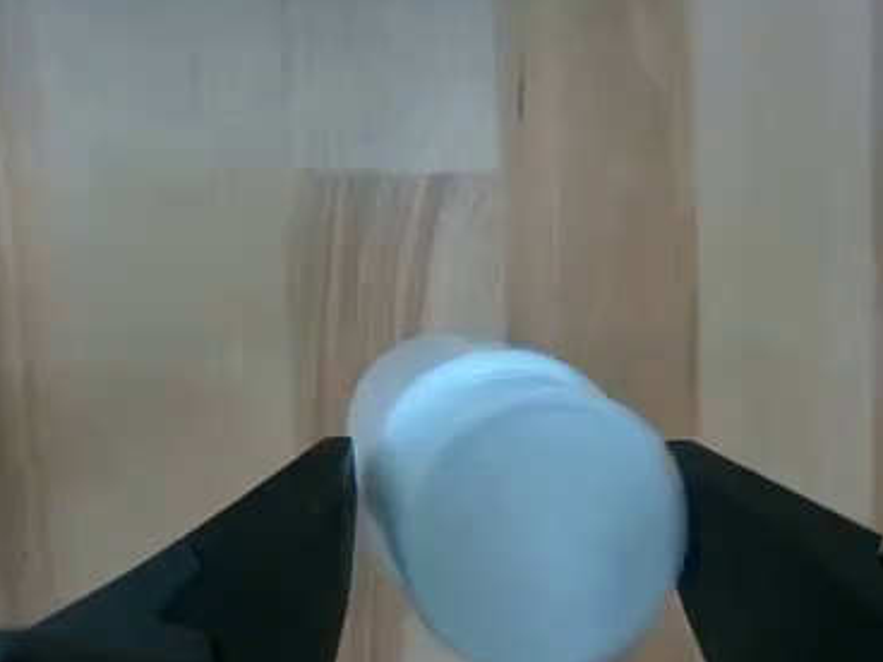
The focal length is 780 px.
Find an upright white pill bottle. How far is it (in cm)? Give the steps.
Position in the image: (507, 512)
Edge pixels: (391, 559), (653, 429)
Apparent size = √((653 − 391)² + (559 − 429)²) = 292 px
Physical size ≈ 3.4 cm
Distance from the camera = focal length × physical size / apparent size = 780 × 3.4 / 292 = 9.1 cm
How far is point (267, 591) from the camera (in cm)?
6.7
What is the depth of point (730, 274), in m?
0.173
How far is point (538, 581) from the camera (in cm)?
8.9
